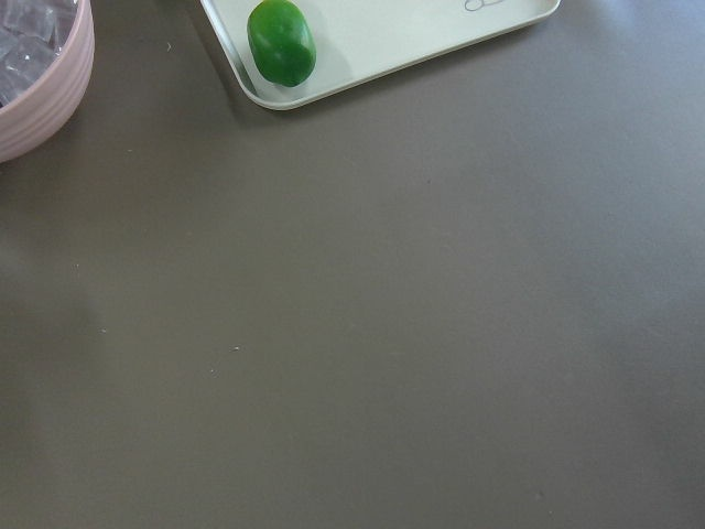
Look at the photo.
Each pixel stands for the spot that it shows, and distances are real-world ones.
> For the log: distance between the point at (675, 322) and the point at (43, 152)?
49.6 centimeters
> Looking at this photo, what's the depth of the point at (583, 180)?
42.2 centimeters
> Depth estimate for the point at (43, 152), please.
37.9 centimeters
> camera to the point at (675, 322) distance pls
39.5 centimeters
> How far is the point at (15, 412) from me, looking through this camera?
32.9 centimeters
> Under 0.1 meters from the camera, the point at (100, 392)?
no
